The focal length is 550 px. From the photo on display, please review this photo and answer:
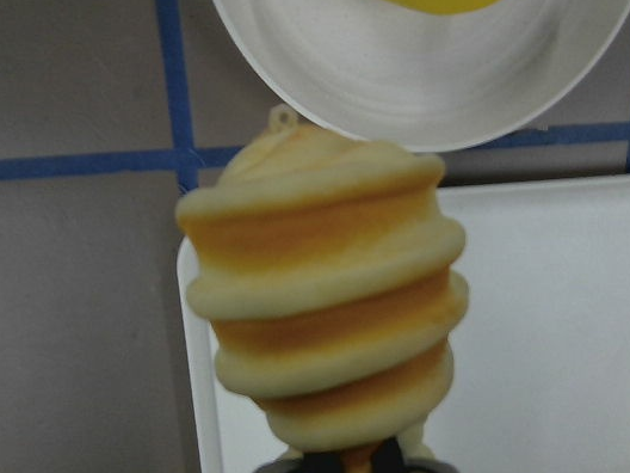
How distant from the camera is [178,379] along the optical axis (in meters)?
0.305

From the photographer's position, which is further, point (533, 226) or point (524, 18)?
point (533, 226)

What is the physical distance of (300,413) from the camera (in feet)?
0.378

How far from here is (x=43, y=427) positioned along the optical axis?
0.992 ft

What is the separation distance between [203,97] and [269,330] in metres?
0.178

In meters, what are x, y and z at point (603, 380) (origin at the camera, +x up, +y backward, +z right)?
(-0.088, -0.341, 0.175)

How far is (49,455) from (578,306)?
0.312 m

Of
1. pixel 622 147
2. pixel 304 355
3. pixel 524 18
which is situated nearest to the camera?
pixel 304 355

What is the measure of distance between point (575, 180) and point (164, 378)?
0.242 meters

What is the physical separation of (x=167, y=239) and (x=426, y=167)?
0.637 feet

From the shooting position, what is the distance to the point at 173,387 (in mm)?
306

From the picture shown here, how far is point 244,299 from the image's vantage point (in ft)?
0.355

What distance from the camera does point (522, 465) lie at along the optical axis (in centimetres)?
35.4

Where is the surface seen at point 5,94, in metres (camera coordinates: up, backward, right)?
(0.064, -0.248, -0.140)

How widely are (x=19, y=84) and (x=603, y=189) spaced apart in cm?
29.6

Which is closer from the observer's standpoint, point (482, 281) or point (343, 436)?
point (343, 436)

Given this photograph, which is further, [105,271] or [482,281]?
[482,281]

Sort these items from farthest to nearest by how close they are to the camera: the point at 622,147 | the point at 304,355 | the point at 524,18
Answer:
the point at 622,147 > the point at 524,18 > the point at 304,355

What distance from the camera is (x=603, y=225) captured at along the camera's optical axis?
0.308 meters

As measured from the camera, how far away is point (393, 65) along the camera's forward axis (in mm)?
263

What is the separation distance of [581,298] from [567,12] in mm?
156

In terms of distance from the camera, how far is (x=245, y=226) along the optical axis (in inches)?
4.21

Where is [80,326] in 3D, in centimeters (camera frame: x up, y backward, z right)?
(-4.7, -28.7, -12.2)
